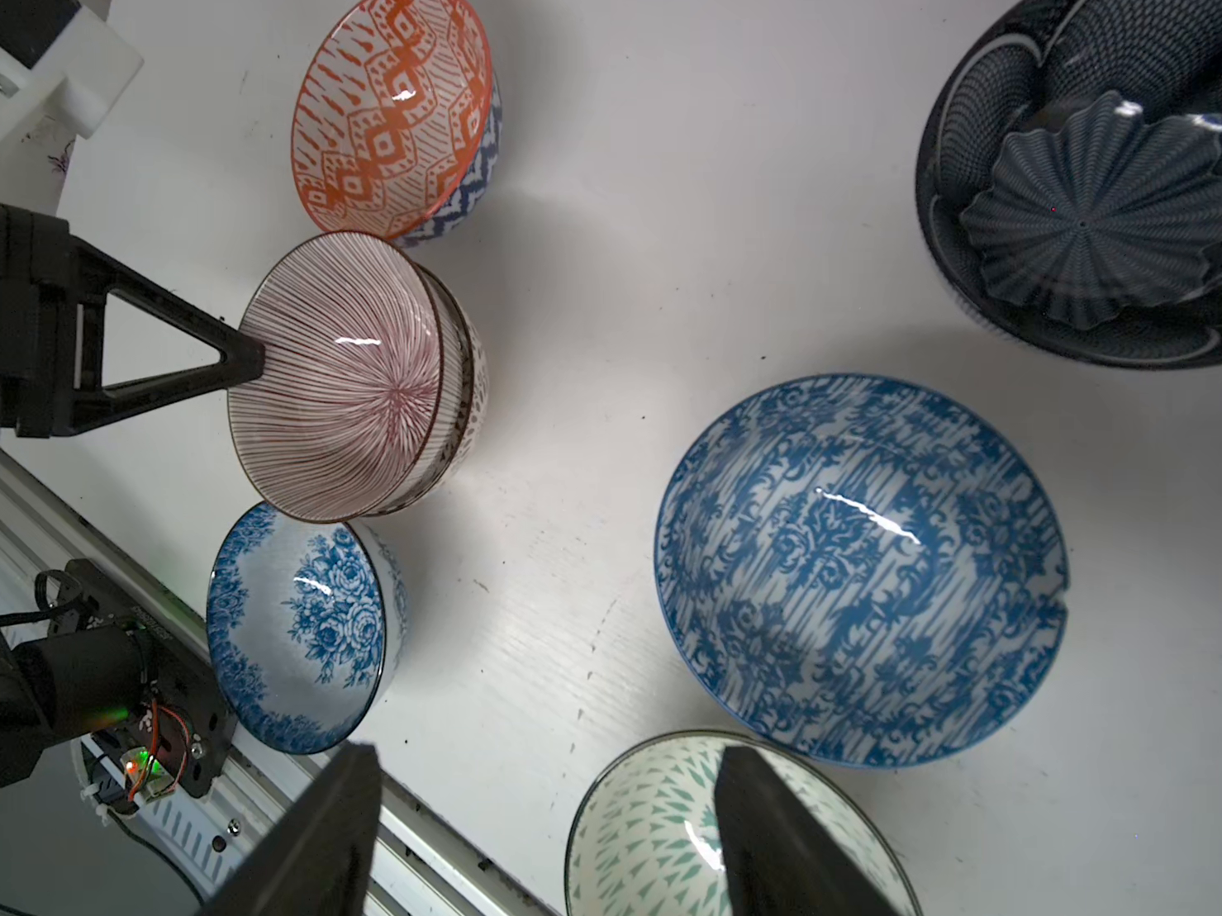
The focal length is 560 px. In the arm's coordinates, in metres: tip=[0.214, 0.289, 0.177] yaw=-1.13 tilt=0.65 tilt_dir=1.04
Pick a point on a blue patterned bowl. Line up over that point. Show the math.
Blue patterned bowl: pixel (863, 567)
Where the gripper would land: (662, 632)
Gap right in the picture ~ 0.069 m
Gap up in the picture ~ 0.020 m
Picture right, in the arm's axes = (cos(yaw), sin(yaw)) = (cos(-1.13), sin(-1.13)) = (0.427, -0.904)
Picture up, in the arm's axes = (-sin(yaw), cos(yaw)) = (0.904, 0.427)
Move = gap right * picture right + gap up * picture up = 0.069 * (0.427, -0.904) + 0.020 * (0.904, 0.427) = (0.048, -0.054) m
New position = tip + move = (0.214, 0.289) + (0.048, -0.054) = (0.262, 0.235) m
Distance to move = sqrt(0.048**2 + (-0.054)**2) = 0.072 m
Lined up already (within 0.02 m)? 0.072 >= 0.02, so no
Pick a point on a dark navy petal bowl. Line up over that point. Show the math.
Dark navy petal bowl: pixel (1112, 174)
Where the gripper would land: (662, 632)
Gap right in the picture ~ 0.145 m
Gap up in the picture ~ 0.148 m
Picture right, in the arm's axes = (cos(yaw), sin(yaw)) = (cos(-1.13), sin(-1.13)) = (0.427, -0.904)
Picture up, in the arm's axes = (-sin(yaw), cos(yaw)) = (0.904, 0.427)
Move = gap right * picture right + gap up * picture up = 0.145 * (0.427, -0.904) + 0.148 * (0.904, 0.427) = (0.196, -0.068) m
New position = tip + move = (0.214, 0.289) + (0.196, -0.068) = (0.410, 0.221) m
Distance to move = sqrt(0.196**2 + (-0.068)**2) = 0.207 m
Lined up already (within 0.02 m)? 0.207 >= 0.02, so no
